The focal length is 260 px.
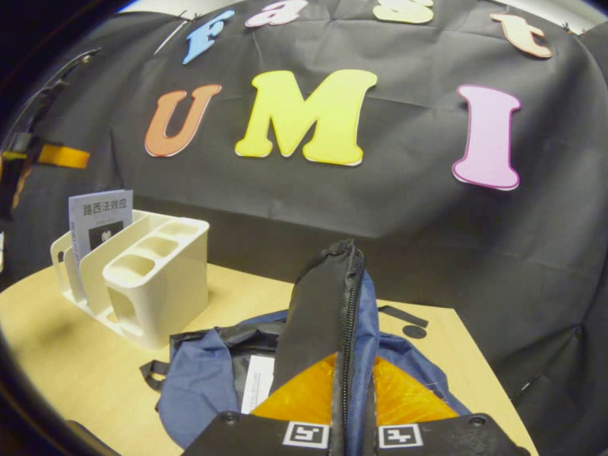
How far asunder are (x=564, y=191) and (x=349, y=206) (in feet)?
1.87

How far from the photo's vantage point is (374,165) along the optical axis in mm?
578

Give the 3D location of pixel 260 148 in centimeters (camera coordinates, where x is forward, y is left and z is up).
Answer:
(68.0, 12.5, 24.8)

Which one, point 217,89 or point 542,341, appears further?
point 217,89

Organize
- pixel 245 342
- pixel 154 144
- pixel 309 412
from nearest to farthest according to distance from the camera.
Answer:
1. pixel 309 412
2. pixel 245 342
3. pixel 154 144

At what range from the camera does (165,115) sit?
75.9 centimetres

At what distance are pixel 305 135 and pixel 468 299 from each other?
0.63m

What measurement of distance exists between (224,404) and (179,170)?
760 mm

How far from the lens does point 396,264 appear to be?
0.59 metres

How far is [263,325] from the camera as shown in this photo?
378mm

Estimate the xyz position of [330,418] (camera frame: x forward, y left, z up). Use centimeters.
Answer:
(6.9, -0.6, -7.6)

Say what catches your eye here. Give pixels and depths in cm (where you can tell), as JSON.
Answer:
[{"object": "white book", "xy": [256, 379]}, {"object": "pen-holder block", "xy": [154, 289], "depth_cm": 33.6}, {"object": "schoolbag", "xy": [324, 312]}]

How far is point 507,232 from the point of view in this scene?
482 mm

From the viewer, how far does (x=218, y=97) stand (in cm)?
71.8

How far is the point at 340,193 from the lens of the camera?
2.008ft

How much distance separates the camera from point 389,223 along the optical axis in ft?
1.90

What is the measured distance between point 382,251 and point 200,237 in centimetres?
40.6

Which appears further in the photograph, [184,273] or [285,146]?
[285,146]
